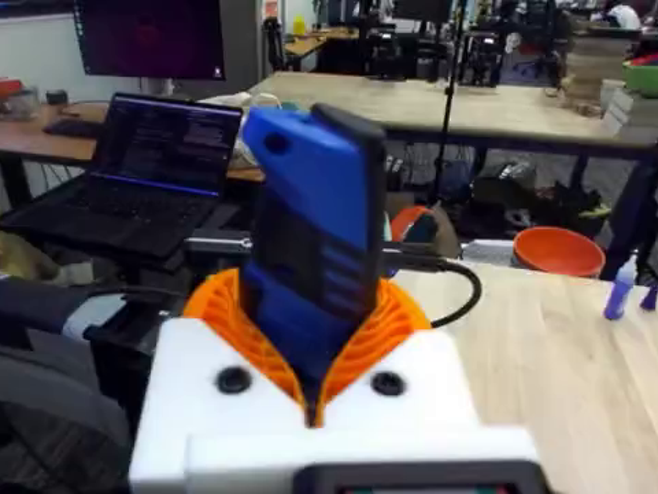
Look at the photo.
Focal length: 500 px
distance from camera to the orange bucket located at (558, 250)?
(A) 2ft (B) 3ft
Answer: B
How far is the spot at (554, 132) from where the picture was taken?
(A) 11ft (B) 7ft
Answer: B
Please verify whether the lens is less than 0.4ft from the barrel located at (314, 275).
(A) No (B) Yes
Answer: A
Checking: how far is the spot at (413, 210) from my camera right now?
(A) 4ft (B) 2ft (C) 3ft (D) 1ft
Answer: A
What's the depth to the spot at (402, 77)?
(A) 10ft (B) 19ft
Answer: A
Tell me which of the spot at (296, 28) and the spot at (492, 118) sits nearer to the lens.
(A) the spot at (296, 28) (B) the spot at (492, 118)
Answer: B
